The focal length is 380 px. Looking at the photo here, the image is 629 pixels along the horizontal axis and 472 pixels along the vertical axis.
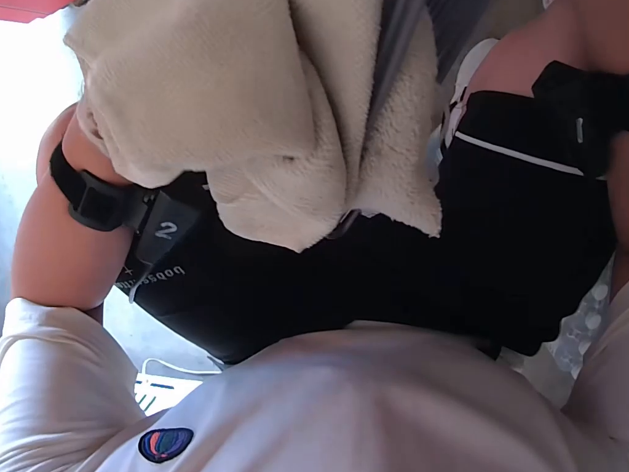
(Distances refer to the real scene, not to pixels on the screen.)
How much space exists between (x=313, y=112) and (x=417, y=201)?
6.7 centimetres

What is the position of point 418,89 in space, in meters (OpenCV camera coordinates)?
(0.039, -0.051, 0.125)

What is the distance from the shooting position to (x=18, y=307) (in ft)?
0.745

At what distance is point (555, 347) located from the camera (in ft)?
2.259

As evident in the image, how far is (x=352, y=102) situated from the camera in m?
0.114

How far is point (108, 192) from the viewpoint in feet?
0.667

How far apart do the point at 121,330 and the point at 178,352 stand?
0.180 metres

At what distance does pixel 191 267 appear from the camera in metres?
0.318

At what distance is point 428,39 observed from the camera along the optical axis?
0.396 feet

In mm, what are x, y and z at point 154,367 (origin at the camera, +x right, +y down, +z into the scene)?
(-434, 381, 948)

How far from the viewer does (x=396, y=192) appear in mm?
152

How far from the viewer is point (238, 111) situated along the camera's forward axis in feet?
0.316

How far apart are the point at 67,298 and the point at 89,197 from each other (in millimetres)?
104

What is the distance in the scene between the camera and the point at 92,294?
268 millimetres

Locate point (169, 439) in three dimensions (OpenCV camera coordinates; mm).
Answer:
(-86, 132, 202)

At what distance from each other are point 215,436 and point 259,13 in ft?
0.719
